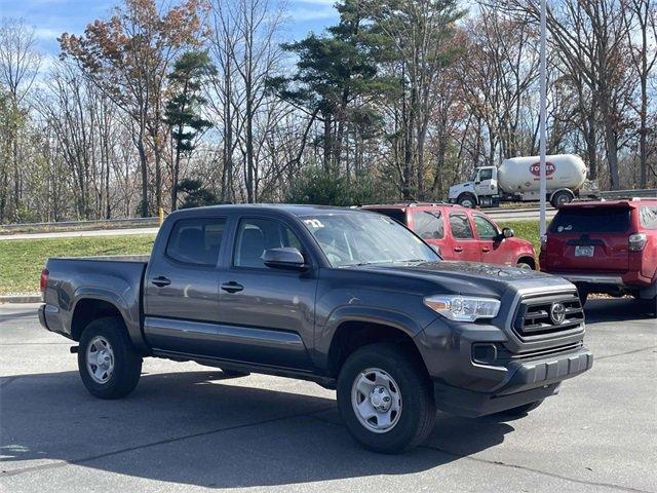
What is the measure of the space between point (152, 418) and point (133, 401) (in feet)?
2.72

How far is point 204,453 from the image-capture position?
6.02 metres

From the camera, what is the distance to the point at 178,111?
53.9m

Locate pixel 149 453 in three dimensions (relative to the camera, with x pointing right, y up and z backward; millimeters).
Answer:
(-1375, -1588, -6055)

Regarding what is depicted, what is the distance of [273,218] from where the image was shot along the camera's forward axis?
6.93 m

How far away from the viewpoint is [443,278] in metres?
5.84

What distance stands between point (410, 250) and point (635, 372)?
353cm

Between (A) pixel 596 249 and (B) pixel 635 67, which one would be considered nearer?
(A) pixel 596 249

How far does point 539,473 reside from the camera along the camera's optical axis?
5.44m

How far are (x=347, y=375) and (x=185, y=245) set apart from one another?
7.64 feet

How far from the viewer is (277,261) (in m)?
6.32

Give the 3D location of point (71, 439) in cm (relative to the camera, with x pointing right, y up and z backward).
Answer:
(-212, -159, -651)

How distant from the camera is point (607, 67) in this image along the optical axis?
155ft

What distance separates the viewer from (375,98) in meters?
45.5

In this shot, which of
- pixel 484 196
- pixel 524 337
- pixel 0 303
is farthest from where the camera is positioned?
pixel 484 196

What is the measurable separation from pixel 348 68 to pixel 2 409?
40074mm

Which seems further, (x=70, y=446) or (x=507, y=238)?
(x=507, y=238)

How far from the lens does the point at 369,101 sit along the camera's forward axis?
46.2 meters

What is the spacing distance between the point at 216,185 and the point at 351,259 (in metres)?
56.1

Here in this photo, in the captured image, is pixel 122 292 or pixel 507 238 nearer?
pixel 122 292

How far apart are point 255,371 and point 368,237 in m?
1.53

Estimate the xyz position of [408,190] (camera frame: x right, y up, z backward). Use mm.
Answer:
(4359, 3065, -43219)

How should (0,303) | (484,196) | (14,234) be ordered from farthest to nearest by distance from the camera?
(484,196)
(14,234)
(0,303)
